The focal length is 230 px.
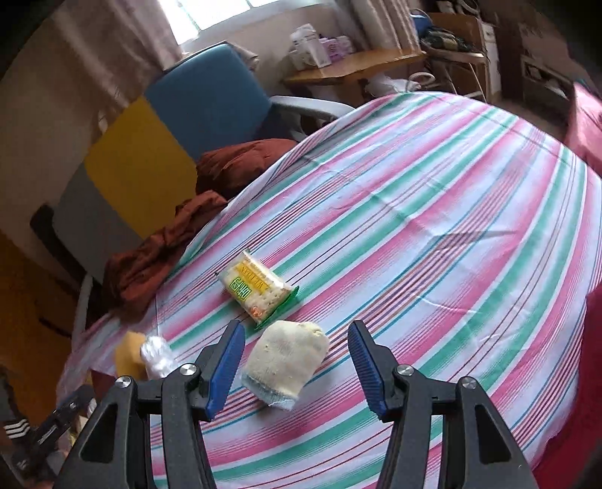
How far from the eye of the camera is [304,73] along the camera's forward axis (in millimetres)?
796

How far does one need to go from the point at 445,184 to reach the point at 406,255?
0.119m

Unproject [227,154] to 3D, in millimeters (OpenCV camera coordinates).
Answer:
(-178, -283, 537)

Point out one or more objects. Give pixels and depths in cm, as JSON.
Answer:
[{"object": "sock", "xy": [285, 359], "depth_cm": 16.6}, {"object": "wooden side table", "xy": [353, 67], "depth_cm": 60.5}, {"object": "cracker packet", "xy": [256, 287], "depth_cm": 24.3}]

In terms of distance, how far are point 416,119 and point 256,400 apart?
0.490 meters

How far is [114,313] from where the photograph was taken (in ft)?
1.280

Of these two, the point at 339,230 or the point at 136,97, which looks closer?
the point at 339,230

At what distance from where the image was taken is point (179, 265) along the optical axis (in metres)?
0.351

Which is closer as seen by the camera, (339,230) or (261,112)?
(339,230)

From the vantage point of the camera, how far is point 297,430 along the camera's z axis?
16.0 centimetres

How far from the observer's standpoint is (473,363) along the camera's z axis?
13.0 centimetres

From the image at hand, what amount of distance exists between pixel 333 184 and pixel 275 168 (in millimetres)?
112

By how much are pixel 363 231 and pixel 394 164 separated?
126 mm

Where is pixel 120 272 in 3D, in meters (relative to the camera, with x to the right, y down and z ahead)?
(-0.318, 0.018, 0.333)

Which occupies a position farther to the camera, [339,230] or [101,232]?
[101,232]

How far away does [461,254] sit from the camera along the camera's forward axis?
0.183 m

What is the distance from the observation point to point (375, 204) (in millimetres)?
261

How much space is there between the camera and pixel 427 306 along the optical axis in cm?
17.5
